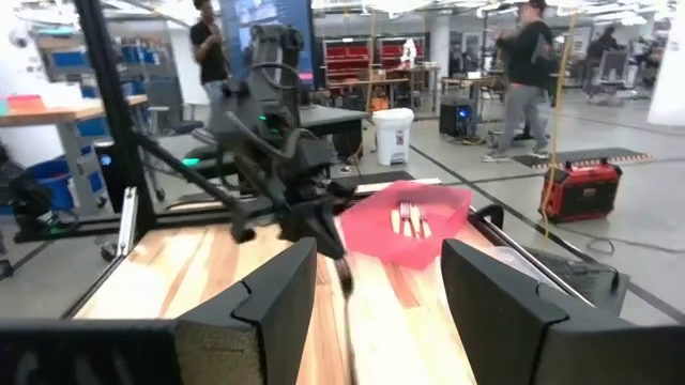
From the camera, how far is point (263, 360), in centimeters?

Roughly 6 centimeters

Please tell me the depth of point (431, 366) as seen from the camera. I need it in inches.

Roughly 16 inches

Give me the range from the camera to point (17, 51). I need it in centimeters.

Roughly 339 centimeters

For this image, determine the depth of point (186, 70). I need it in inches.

Roughly 187 inches

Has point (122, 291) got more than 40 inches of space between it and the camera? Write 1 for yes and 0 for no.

0

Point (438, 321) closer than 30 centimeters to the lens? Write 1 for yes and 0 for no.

0

